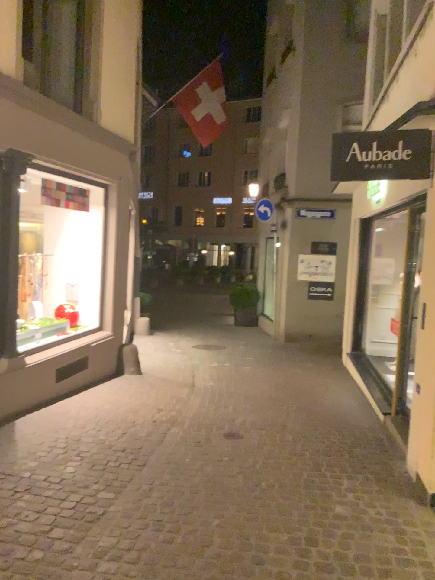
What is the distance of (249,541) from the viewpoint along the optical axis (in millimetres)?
2779

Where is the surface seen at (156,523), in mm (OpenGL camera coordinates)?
(-366, -1456, -2947)

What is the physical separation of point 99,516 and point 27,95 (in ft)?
12.0

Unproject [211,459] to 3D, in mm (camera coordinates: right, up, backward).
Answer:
(-49, -1452, -3996)

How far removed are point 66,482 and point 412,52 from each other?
4594 mm

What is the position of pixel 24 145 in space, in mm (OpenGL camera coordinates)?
(-1787, 1292, -4523)

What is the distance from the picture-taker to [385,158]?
3.65m

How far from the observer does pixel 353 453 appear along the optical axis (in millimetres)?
4188

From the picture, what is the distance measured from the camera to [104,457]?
392 cm

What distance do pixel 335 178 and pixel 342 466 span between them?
7.52 ft

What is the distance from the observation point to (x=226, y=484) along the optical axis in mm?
3523

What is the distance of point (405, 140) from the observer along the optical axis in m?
3.66

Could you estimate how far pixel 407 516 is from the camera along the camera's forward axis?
3.12 meters

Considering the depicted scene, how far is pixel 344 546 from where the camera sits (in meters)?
2.76

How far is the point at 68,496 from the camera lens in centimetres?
323
